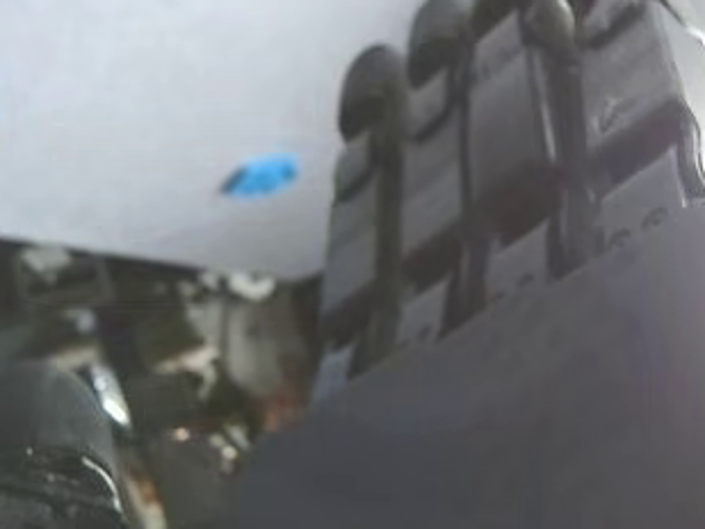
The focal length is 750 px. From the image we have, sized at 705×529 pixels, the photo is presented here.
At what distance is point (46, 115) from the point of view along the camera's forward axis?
346mm

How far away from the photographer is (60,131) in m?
0.366

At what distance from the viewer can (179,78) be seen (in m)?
0.362

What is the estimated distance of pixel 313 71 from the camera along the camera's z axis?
41.6cm

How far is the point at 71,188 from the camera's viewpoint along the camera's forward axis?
0.430 meters

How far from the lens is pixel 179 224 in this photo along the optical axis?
1.844ft

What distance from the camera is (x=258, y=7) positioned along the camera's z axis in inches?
13.06

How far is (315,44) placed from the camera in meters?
0.384

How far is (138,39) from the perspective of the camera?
31.8 cm
